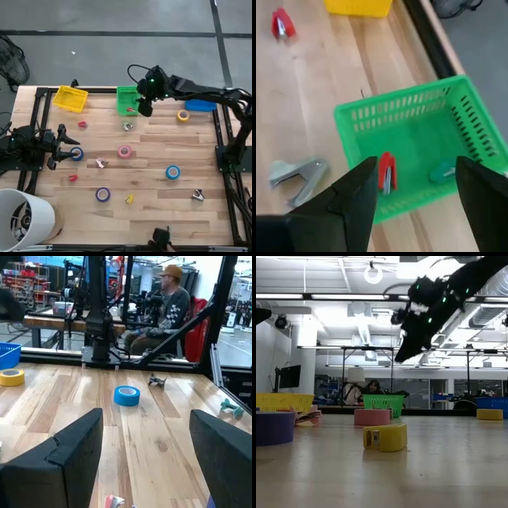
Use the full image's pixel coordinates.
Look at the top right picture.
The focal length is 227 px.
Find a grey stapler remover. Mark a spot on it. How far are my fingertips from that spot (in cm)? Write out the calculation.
Where the fingertips would meet: pixel (420, 165), depth ≈ 10.9 cm
Grey stapler remover: pixel (295, 171), depth ≈ 22.5 cm
Forward = object depth - fingertip depth = 22.5 - 10.9 = 11.6 cm
Right of the fingertips ≈ -11.3 cm
Down from the fingertips ≈ 2.7 cm
Distance = √(forward² + right² + down²) = √(11.6² + (-11.3)² + 2.7²) = 16.4 cm
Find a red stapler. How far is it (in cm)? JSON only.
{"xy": [385, 172], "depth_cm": 23.8}
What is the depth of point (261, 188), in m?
0.23
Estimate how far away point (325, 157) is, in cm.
25.5
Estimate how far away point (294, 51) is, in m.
0.31
